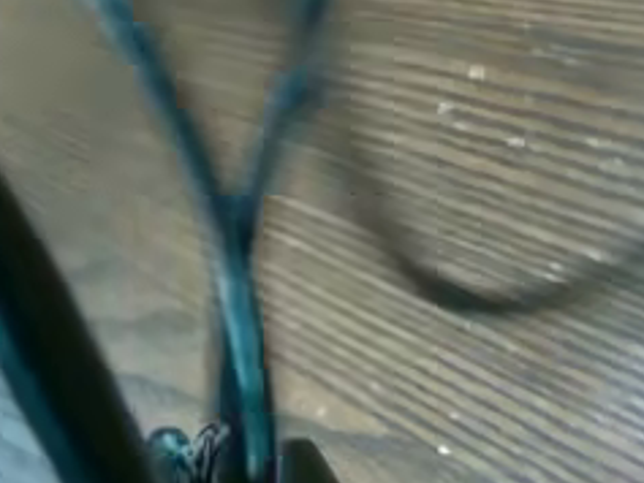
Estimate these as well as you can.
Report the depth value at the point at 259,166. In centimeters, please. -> Estimated at 23.4 cm.
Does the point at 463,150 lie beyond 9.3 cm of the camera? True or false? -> true
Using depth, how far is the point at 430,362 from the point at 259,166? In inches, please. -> My estimate is 2.9 in.
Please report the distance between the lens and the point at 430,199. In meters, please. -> 0.198 m, roughly.
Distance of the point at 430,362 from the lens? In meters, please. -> Estimated at 0.190 m.
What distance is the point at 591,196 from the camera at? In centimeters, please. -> The camera is 17.5 cm from the point at 591,196.
